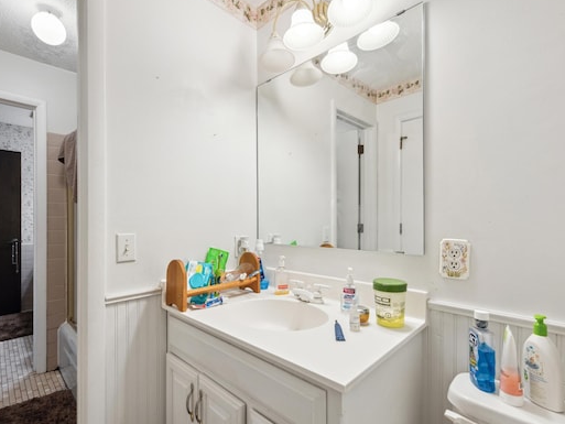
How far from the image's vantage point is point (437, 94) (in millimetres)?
972

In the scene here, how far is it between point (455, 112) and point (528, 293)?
59 cm

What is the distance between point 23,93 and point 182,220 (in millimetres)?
1852

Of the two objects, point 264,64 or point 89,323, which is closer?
point 89,323

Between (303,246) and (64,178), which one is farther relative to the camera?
(64,178)

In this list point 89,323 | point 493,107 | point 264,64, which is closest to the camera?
point 493,107

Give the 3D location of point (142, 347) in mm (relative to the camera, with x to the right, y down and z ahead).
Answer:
(-573, 556, 1158)

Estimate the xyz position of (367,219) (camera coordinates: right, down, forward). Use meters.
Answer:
(0.35, 0.03, 1.17)

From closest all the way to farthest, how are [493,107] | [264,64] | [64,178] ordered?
[493,107] < [264,64] < [64,178]

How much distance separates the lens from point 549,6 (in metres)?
0.79

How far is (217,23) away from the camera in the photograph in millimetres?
1439

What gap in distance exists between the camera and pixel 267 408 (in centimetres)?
77

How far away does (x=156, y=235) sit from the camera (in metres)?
1.20

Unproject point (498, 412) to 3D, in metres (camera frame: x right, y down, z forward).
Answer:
(0.53, 0.49, 0.68)

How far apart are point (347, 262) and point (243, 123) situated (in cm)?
90

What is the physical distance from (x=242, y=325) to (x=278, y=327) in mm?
264

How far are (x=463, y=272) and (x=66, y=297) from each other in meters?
2.67

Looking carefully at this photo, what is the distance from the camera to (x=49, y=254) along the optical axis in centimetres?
215

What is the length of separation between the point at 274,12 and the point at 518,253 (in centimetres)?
153

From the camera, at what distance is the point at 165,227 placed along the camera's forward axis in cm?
122

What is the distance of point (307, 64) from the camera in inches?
53.7

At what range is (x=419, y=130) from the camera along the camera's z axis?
1008mm

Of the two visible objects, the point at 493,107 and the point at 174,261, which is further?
the point at 174,261
